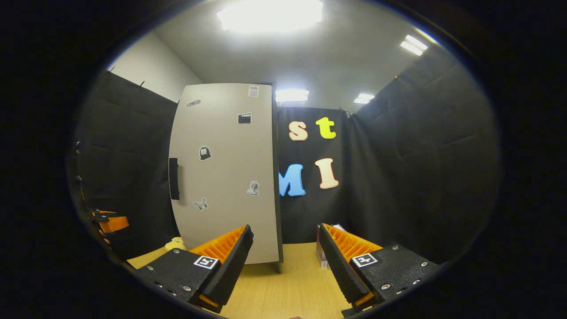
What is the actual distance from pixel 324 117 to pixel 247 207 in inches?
50.17

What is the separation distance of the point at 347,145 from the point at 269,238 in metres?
1.103

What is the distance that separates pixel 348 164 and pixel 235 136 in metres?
0.998

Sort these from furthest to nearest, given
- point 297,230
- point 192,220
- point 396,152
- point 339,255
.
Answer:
point 297,230 → point 396,152 → point 192,220 → point 339,255

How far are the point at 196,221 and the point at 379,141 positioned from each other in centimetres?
115.0

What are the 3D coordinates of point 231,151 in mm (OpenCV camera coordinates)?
(-164, -40, 409)

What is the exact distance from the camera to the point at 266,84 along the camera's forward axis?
0.476m

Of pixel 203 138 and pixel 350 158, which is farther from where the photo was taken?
pixel 350 158

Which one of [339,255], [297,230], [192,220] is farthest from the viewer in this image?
[297,230]

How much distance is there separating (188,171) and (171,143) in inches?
4.85

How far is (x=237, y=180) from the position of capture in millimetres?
406

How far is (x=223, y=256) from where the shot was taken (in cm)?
7.6

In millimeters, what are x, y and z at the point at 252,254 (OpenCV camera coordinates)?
(-111, 361, 386)

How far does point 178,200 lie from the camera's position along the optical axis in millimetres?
330

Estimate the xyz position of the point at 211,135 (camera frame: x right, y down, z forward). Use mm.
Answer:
(-229, -98, 396)

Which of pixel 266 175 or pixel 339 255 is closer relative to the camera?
pixel 339 255

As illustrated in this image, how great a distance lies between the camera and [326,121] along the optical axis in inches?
52.19

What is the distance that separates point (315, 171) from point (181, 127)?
0.986 m

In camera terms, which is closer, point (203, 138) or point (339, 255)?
point (339, 255)

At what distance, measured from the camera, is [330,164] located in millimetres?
1138

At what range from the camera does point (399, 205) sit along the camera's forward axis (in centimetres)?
60.1

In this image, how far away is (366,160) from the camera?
3.164ft

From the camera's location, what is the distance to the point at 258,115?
447 millimetres
